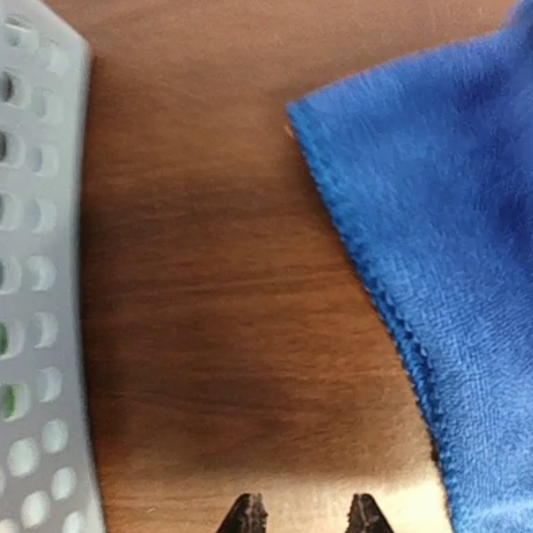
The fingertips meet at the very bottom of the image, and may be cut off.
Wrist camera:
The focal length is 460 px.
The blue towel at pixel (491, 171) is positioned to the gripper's right.
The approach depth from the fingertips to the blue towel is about 51 mm.
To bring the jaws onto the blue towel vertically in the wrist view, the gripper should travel 67 mm up.
